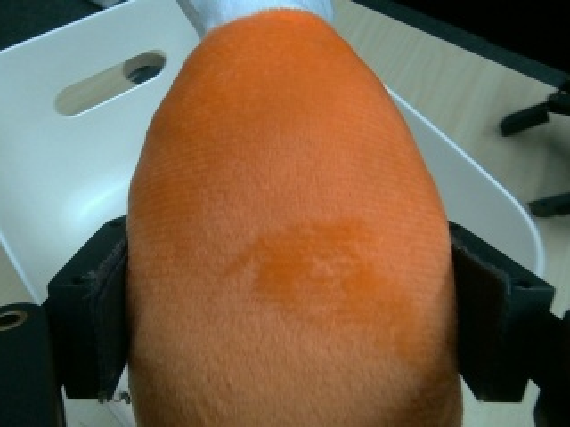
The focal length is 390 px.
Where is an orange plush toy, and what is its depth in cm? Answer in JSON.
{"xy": [293, 305], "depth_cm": 5.8}
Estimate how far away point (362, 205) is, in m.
0.061
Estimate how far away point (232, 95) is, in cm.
6.9
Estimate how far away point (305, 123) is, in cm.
6.5
